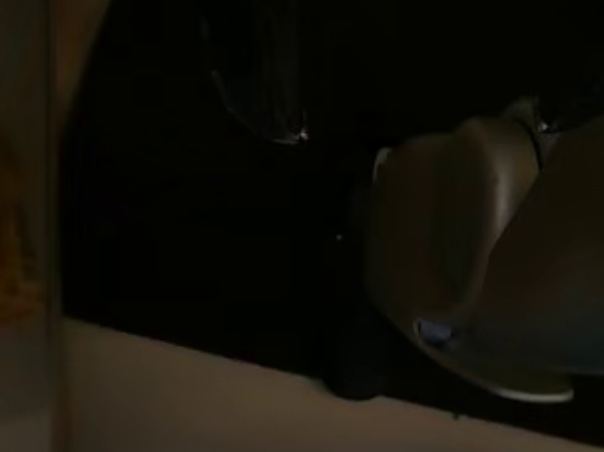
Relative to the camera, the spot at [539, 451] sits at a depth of 0.630 m.
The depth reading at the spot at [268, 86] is 0.097 m.
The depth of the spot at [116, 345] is 0.629 m.
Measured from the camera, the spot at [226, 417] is 0.630 m away.
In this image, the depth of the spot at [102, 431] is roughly 0.622 m.
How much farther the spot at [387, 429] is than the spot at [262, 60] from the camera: 0.534 m.
